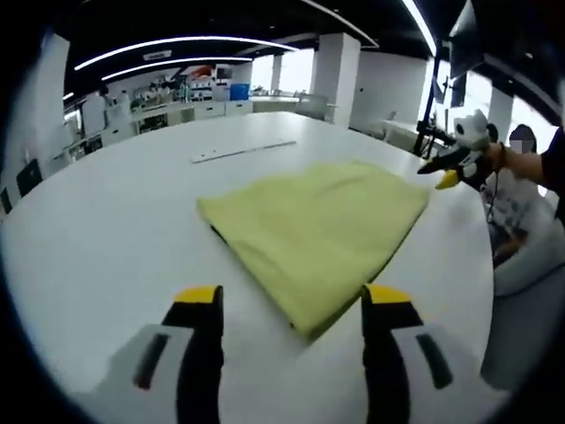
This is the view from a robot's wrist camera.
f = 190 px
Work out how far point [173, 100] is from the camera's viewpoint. 4093 millimetres
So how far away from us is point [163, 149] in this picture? 459 millimetres
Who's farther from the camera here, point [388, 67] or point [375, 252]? point [388, 67]
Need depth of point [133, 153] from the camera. 454 millimetres
